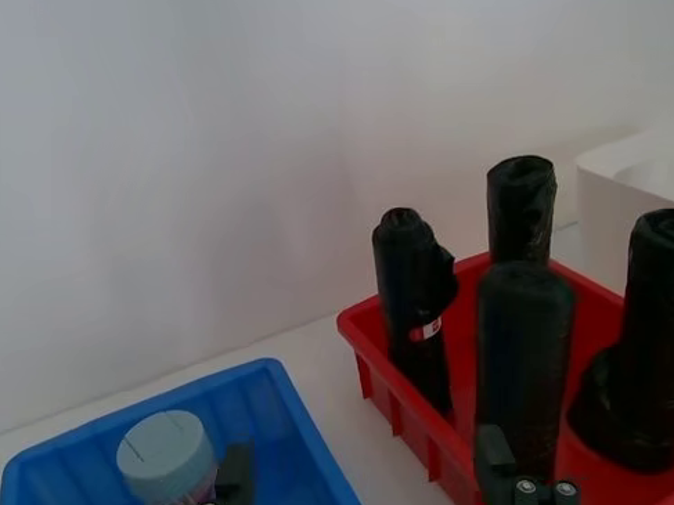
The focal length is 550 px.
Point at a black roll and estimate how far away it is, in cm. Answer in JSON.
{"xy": [526, 302], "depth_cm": 23.6}
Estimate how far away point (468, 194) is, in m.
0.54
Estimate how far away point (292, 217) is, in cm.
46.8
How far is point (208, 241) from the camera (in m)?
0.44
